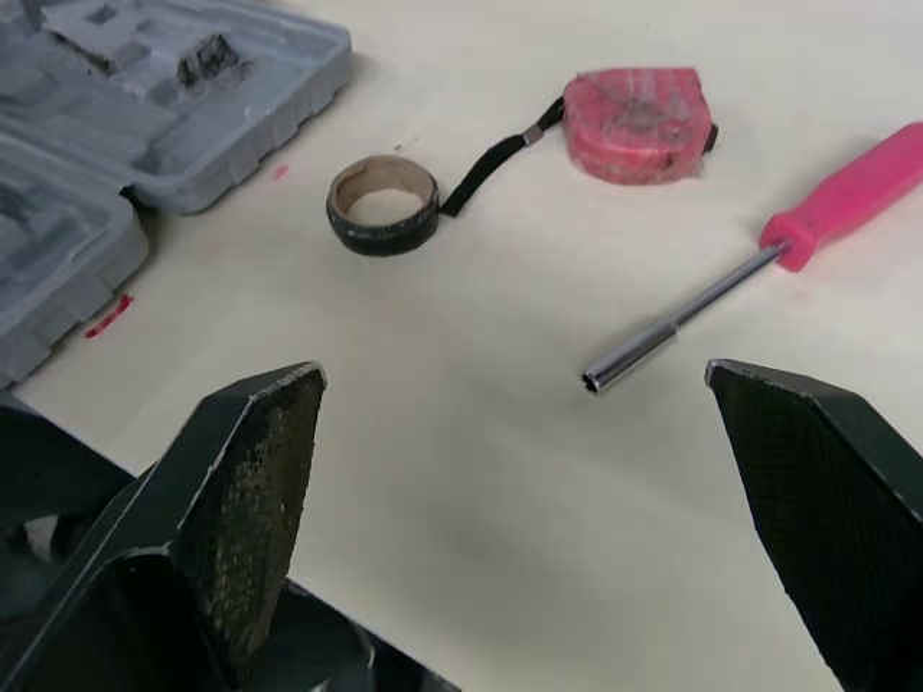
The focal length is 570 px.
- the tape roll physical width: 4 centimetres.
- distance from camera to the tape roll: 23 centimetres.
